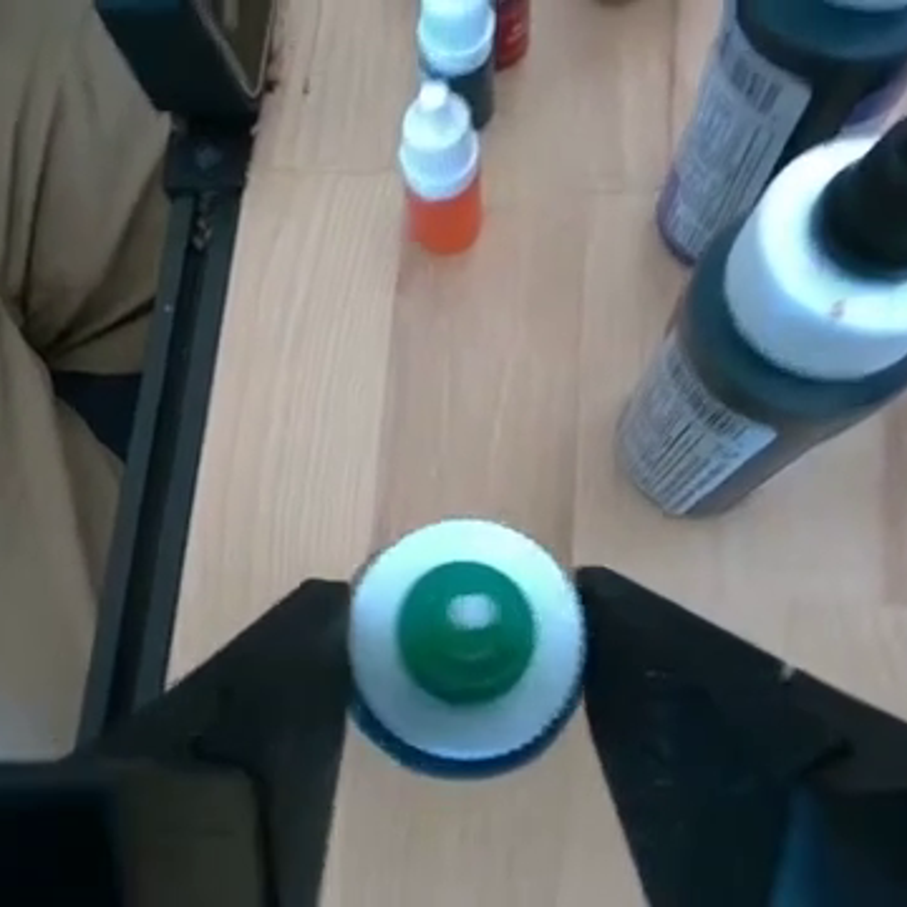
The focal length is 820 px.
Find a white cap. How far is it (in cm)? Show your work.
Pixel: (439, 152)
Endpoints: (438, 81), (438, 197)
Span in pixels = 197 − 81 = 116 px
True span ≈ 2.4 cm
Distance = focal length × true span / span in pixels = 820 × 2.4 / 116 = 17.0 cm
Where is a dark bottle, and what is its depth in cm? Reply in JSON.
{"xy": [830, 285], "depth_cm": 9.5}
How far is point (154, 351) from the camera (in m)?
0.21
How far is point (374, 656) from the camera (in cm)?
9.1
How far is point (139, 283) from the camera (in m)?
0.55
